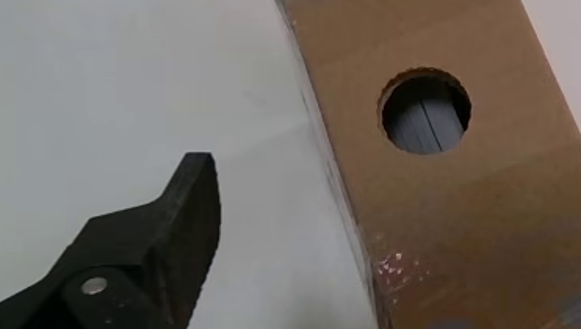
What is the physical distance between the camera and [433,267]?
0.135m

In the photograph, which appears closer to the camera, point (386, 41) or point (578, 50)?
point (386, 41)

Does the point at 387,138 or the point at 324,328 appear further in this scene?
the point at 324,328

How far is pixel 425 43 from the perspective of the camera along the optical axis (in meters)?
0.145

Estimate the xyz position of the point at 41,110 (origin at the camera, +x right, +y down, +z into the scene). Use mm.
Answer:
(-146, -33, 430)

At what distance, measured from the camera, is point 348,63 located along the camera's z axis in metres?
0.148

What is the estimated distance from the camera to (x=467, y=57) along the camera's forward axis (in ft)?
0.468

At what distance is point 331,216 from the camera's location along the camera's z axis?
0.397 metres

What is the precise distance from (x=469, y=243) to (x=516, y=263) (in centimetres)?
1.0

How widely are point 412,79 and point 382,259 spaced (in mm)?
41

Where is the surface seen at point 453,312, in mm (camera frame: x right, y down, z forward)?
(32, 29, 132)

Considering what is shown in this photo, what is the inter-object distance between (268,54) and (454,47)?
0.929 ft

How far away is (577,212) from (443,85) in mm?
39

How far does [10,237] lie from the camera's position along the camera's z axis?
0.411 meters

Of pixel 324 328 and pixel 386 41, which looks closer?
pixel 386 41

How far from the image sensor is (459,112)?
0.147 m

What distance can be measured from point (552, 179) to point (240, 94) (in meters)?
0.297

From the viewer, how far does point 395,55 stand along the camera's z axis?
5.74 inches

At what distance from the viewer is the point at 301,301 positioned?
0.387 m

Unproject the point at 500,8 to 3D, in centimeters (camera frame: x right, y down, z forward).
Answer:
(4.6, -3.4, 14.4)

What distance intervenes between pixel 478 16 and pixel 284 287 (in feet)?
0.884
